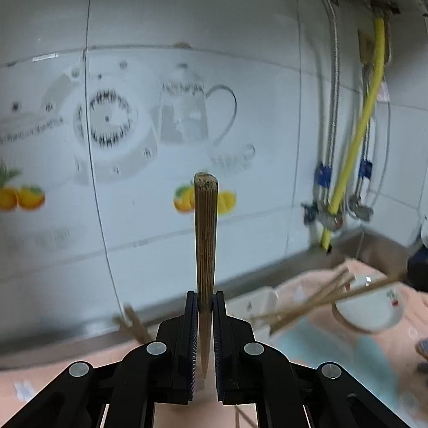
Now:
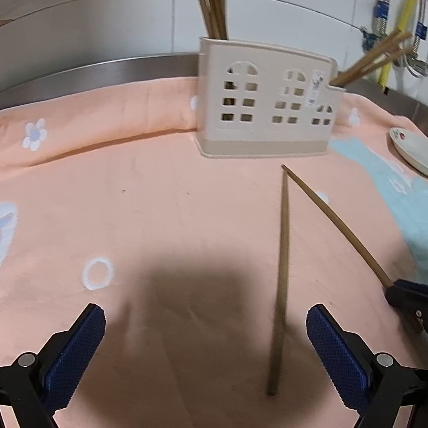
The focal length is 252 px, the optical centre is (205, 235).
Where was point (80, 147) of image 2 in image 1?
hidden
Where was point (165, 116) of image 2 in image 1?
hidden
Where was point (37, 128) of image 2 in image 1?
[25, 387]
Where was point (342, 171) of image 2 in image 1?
hidden
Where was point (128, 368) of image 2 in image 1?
out of view
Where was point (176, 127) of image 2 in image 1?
hidden
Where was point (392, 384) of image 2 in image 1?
on the gripper
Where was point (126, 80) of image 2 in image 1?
[92, 351]
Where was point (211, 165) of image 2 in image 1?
[178, 420]
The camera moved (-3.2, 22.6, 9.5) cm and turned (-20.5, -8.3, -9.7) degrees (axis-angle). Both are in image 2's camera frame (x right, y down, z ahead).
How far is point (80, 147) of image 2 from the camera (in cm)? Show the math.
Match in image 1: hidden, so can't triangulate
Depth ≈ 29.2 cm
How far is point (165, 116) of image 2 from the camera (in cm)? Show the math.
Match in image 1: hidden, so can't triangulate
Depth ≈ 30.9 cm
